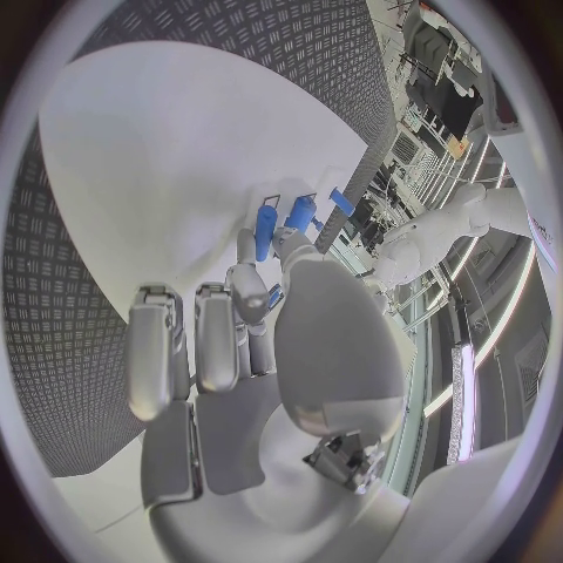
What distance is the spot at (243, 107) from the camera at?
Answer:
6.5 cm.
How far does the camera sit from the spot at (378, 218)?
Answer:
151.2 cm.
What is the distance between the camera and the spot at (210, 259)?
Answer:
12.6 cm.
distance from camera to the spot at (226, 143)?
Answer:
7.4 cm.
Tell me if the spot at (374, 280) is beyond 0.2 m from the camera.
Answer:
Yes.
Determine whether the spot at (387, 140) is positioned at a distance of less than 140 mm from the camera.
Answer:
No.
